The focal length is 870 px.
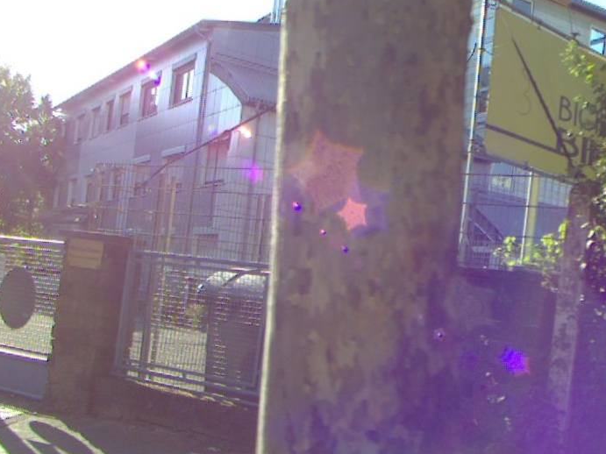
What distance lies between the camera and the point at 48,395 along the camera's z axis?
26.5 feet

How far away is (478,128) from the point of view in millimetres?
2432

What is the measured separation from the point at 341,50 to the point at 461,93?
37cm

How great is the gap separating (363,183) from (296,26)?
48 centimetres

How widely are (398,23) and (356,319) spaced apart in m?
0.78

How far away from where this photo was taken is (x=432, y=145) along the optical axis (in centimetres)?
243

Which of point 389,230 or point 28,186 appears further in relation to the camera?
point 28,186

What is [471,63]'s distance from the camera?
8.25 feet

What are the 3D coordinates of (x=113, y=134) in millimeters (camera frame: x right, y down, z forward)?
(-8946, -4204, 43337)

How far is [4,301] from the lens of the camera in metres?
9.03

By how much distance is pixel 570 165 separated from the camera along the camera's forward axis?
6.80 meters

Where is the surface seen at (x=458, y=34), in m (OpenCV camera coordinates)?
(0.44, -0.52, 2.43)

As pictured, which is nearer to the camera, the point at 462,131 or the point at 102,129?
the point at 462,131

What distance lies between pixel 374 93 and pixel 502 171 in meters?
3.68

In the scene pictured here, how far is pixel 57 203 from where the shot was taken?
54.1 metres

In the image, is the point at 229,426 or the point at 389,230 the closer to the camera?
the point at 389,230

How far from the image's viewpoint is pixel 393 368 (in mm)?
2360

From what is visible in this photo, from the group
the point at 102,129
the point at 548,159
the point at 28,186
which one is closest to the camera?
the point at 548,159

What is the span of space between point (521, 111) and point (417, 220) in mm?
4341

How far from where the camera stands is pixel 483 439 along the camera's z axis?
5348 mm

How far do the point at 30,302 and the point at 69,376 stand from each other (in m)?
1.14

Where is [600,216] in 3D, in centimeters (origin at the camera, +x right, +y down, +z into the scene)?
(187, -7, 530)

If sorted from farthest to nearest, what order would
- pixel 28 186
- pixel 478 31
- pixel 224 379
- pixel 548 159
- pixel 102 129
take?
1. pixel 28 186
2. pixel 102 129
3. pixel 224 379
4. pixel 548 159
5. pixel 478 31
